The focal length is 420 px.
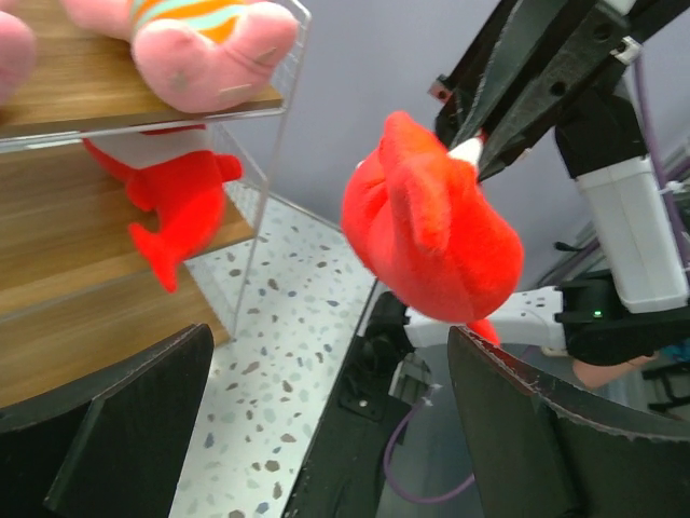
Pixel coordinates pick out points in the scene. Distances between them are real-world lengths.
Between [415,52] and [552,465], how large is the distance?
66.8 centimetres

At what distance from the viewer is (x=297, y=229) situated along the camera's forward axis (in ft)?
2.715

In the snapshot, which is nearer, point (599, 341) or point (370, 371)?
point (599, 341)

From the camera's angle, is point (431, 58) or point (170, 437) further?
point (431, 58)

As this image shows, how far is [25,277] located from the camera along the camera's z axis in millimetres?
347

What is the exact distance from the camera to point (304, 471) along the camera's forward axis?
559 millimetres

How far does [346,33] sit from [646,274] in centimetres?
53.4

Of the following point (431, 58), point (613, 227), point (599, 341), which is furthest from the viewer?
point (431, 58)

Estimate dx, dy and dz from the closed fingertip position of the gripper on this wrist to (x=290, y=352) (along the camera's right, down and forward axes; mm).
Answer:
(-89, 117, 514)

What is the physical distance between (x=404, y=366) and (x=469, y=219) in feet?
1.965

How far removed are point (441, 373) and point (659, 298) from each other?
0.379 m

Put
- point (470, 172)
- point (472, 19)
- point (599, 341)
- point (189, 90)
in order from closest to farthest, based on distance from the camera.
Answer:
1. point (470, 172)
2. point (189, 90)
3. point (599, 341)
4. point (472, 19)

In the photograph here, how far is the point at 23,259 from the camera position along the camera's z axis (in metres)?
0.356

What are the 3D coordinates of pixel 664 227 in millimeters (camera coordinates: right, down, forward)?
(276, -31, 367)

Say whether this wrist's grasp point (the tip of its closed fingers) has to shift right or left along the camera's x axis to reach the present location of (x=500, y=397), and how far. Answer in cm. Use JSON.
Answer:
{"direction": "right", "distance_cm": 4.3}

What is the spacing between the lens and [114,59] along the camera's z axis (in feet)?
0.964

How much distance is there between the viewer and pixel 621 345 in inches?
17.39

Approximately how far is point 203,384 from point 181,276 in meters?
0.573

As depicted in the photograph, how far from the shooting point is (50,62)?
0.271 meters

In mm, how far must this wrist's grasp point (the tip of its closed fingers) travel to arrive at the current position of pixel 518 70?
178

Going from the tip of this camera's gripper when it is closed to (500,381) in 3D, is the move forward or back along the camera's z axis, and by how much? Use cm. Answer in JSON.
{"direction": "back", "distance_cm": 5.2}

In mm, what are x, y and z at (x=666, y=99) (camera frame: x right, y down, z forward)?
(425, -219, 560)

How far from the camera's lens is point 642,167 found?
335 millimetres

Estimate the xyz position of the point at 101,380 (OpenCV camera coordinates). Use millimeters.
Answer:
(-55, 26, 91)

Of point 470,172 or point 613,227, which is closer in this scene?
point 470,172

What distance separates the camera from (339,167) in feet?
2.704

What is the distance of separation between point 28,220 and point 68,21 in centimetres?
18.2
